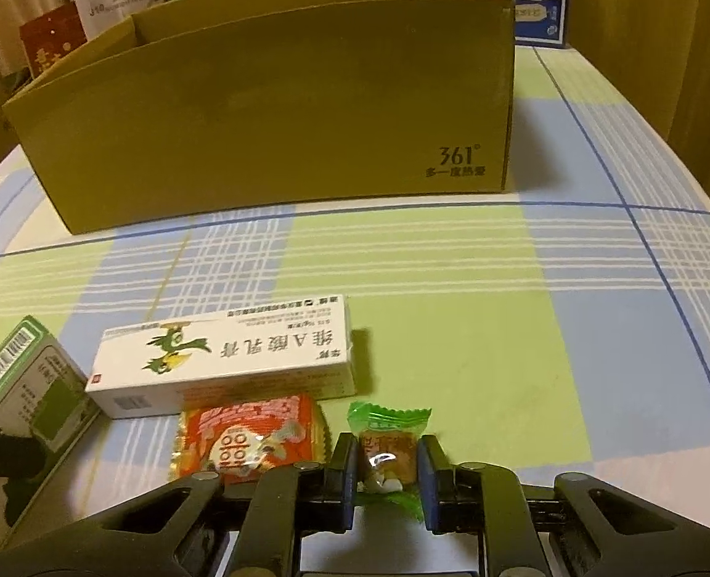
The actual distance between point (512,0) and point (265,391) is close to 0.228 metres.
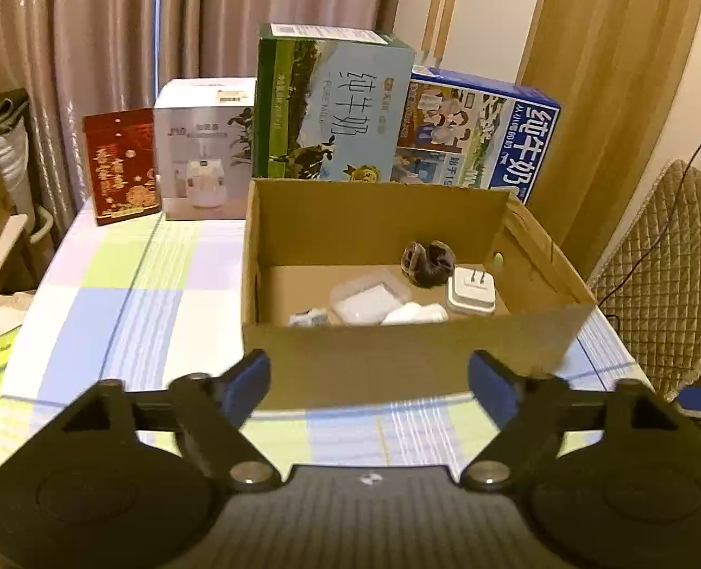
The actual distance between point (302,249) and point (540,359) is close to 0.316 metres.
